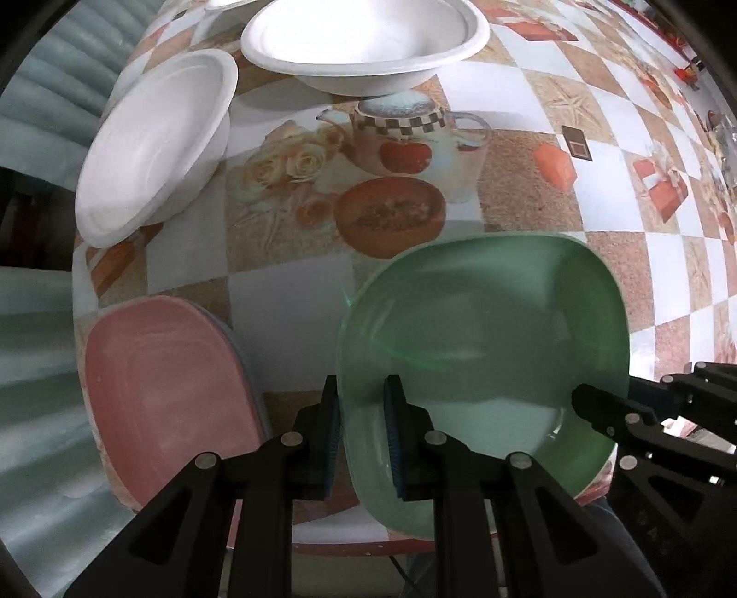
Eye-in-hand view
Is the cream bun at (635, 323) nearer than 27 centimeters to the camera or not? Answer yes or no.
The camera can't see the cream bun from here.
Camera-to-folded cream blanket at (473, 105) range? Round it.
There isn't a folded cream blanket in this view.
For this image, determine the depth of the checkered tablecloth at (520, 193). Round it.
11 centimeters
